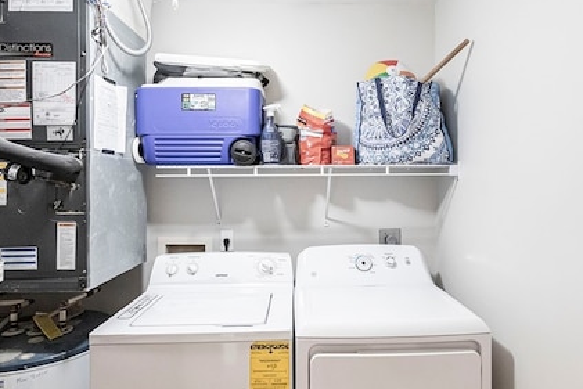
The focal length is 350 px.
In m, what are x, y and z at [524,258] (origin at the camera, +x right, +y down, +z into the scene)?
(0.85, 0.23, 1.24)

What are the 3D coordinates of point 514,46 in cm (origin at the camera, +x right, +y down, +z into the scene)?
(84, -56, 125)

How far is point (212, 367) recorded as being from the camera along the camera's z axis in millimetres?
1293

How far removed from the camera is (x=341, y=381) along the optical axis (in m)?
1.26

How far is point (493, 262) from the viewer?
1443 mm

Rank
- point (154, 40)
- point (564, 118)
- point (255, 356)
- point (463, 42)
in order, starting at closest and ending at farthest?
point (564, 118) < point (255, 356) < point (463, 42) < point (154, 40)

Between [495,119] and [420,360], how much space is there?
99cm

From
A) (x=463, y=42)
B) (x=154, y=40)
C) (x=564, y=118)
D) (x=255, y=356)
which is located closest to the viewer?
(x=564, y=118)

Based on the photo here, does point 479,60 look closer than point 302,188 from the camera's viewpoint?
Yes

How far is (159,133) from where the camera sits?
68.4 inches

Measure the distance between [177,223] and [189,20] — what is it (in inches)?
46.0

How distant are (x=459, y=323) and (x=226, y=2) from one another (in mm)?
2001

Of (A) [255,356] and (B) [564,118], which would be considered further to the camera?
(A) [255,356]

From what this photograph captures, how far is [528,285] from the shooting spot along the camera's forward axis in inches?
48.1

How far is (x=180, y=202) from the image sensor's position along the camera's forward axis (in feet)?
6.69

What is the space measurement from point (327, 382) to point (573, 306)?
32.3 inches

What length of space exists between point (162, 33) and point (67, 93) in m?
0.83

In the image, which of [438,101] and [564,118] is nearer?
[564,118]

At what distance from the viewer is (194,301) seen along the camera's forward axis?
163 cm

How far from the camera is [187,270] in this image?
1.81 metres

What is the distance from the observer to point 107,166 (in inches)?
60.7

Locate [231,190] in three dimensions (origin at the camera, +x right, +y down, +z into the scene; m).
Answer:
(-0.33, -0.03, 2.03)

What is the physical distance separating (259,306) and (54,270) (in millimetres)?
806
